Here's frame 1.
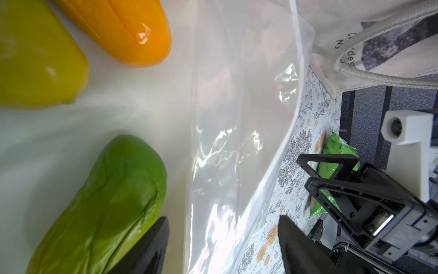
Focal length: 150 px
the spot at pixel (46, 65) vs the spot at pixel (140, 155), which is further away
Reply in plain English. Comparing how far the spot at pixel (46, 65) and the spot at pixel (140, 155) are from the camera, the farther is the spot at pixel (140, 155).
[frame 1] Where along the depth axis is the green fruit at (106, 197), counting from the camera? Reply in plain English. The z-distance from the camera to the green fruit at (106, 197) is 4 inches.
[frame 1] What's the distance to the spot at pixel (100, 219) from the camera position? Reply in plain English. The spot at pixel (100, 219) appears at a camera distance of 3 inches.
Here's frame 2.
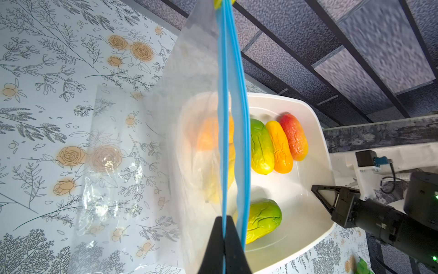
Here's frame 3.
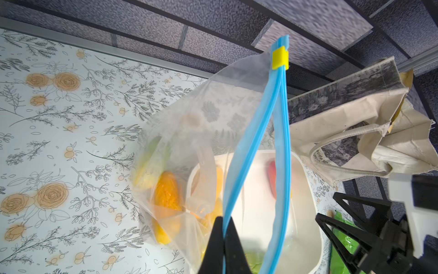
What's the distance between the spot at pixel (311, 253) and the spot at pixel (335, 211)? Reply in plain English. distance from the spot at pixel (311, 253) to the spot at pixel (335, 211) is roughly 10 inches
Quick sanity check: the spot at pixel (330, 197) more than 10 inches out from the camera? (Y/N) Y.
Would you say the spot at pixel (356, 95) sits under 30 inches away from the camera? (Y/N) Y.
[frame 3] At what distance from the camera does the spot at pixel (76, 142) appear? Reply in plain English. The estimated depth of the spot at pixel (76, 142) from the camera is 11 inches.
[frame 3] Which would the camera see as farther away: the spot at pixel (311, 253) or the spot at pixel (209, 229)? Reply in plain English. Of the spot at pixel (311, 253) and the spot at pixel (209, 229), the one farther from the camera is the spot at pixel (311, 253).
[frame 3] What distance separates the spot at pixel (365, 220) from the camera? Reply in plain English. From the lens, the spot at pixel (365, 220) is about 10 inches away.
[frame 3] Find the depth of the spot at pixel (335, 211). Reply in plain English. The camera sees the spot at pixel (335, 211) at a depth of 23 inches.
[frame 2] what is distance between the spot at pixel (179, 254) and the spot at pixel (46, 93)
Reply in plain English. The spot at pixel (179, 254) and the spot at pixel (46, 93) are 12 inches apart.
